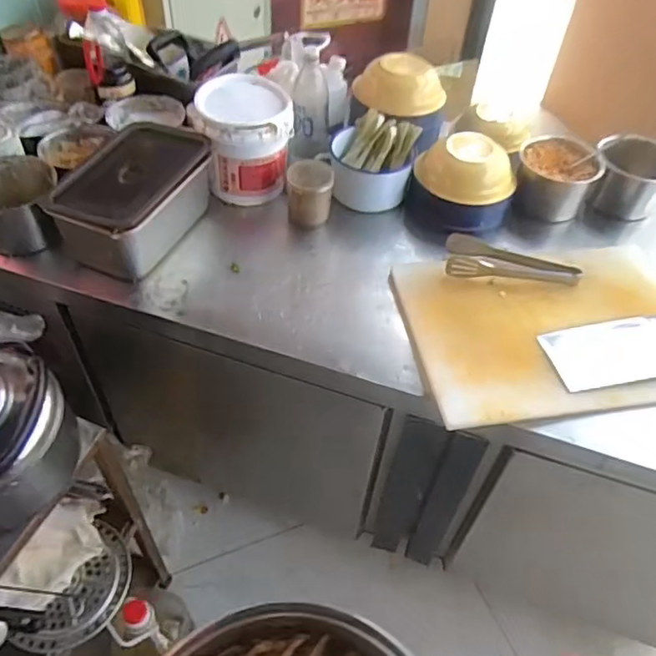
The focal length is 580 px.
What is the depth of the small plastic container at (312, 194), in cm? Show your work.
Endpoints: (309, 159), (309, 229)
True size ~ 13.1 cm
Apparent size = 229 - 159 = 70 px
Distance = focal length * true size / apparent size = 580 * 13.1 / 70 = 108.5 cm
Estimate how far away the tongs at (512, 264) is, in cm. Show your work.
Endpoints: (446, 251), (582, 273)
True size ~ 24.5 cm
Apparent size = sqrt((582 - 446)**2 + (273 - 251)**2) = 138 px
Distance = focal length * true size / apparent size = 580 * 24.5 / 138 = 103.0 cm
